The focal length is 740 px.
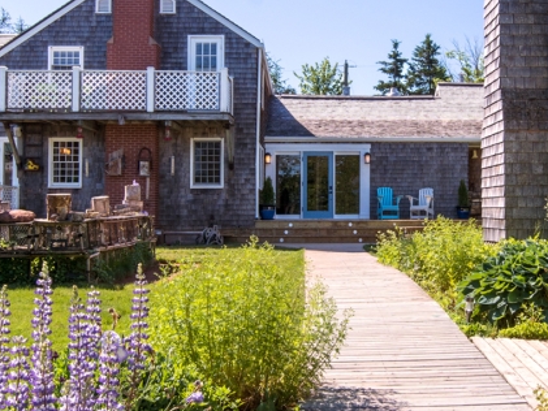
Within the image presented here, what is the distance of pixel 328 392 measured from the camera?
17.1ft

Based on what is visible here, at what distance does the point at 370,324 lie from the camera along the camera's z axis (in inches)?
292

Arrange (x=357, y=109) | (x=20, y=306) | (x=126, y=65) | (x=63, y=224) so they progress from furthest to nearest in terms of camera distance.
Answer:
(x=357, y=109) > (x=126, y=65) > (x=63, y=224) > (x=20, y=306)

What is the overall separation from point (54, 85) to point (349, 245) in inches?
313

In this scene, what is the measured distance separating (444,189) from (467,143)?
148 cm

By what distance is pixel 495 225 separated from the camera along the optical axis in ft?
37.2

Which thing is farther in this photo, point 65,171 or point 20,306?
point 65,171

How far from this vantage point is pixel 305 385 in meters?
5.04

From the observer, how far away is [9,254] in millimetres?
10778

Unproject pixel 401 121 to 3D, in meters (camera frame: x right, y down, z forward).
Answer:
(3.78, -2.49, 21.68)

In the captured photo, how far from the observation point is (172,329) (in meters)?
4.93

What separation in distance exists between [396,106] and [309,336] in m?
18.6

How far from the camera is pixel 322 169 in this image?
21.1m

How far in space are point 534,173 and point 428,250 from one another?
2076 mm

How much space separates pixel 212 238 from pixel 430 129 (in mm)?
7536

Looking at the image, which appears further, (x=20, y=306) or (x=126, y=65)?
(x=126, y=65)

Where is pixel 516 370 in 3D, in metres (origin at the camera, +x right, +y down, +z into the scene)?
(1.87, 1.28, 5.57)

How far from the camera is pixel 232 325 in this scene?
4.67 m

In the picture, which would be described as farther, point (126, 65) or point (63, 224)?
point (126, 65)

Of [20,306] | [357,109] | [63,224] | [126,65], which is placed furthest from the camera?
[357,109]

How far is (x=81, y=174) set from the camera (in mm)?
19009

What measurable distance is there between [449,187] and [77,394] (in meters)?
19.5

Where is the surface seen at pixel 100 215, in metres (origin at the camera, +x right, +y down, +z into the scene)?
(-2.59, 0.15, 11.62)
